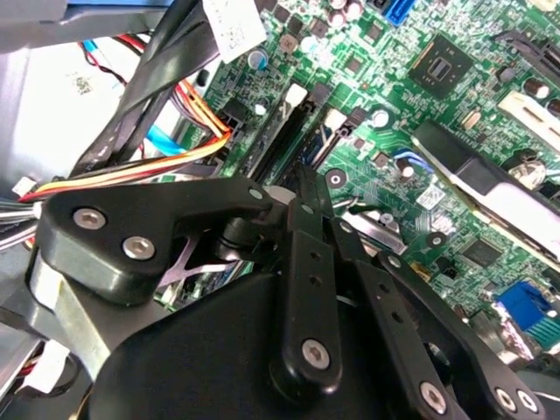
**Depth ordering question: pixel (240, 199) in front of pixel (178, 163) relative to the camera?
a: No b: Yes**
b

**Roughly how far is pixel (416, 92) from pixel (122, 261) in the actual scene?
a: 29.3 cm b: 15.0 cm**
b

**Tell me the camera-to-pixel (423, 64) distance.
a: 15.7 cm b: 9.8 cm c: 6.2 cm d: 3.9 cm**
a

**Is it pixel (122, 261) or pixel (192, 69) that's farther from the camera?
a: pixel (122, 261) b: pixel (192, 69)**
b

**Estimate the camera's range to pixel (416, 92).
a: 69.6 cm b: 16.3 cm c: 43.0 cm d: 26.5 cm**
b

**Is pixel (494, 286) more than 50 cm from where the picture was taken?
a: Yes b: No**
b

